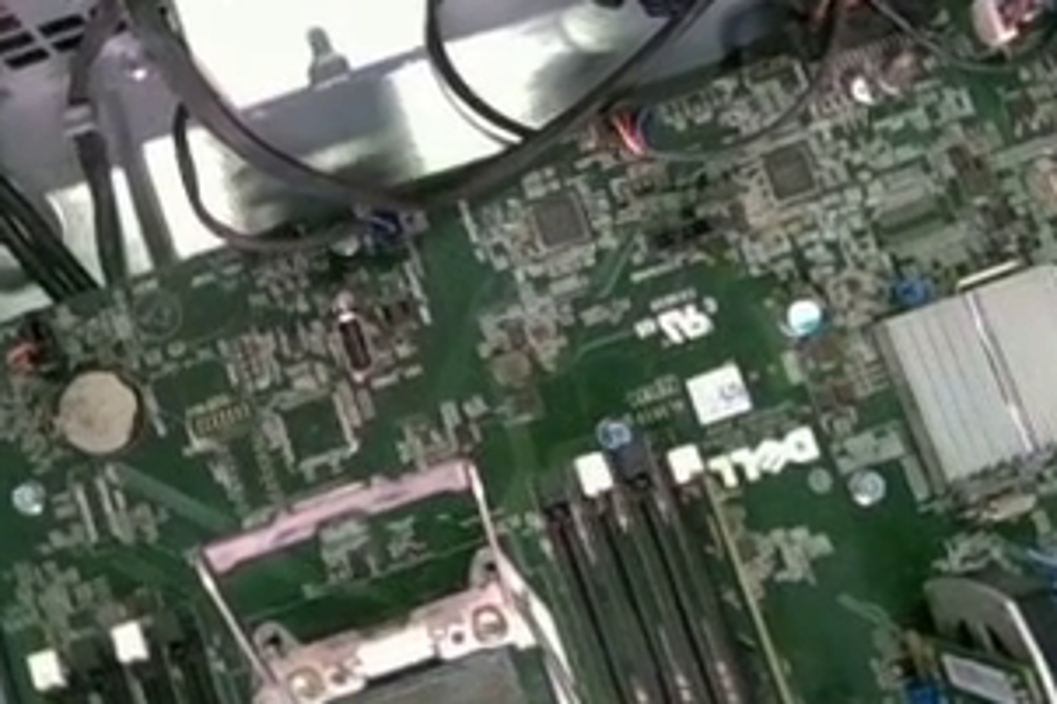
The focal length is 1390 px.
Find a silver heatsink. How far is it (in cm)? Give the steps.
Pixel: (999, 373)
Opposite edges: (966, 293), (1030, 457)
Apparent size = √((1030 - 966)² + (457 - 293)²) = 176 px
Real size ≈ 4.1 cm
Depth = focal length × real size / apparent size = 1390 × 4.1 / 176 = 32.4 cm
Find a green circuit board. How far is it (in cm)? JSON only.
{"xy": [603, 397], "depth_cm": 34.0}
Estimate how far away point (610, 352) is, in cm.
34.2
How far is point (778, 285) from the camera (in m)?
0.342
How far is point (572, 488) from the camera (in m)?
0.330
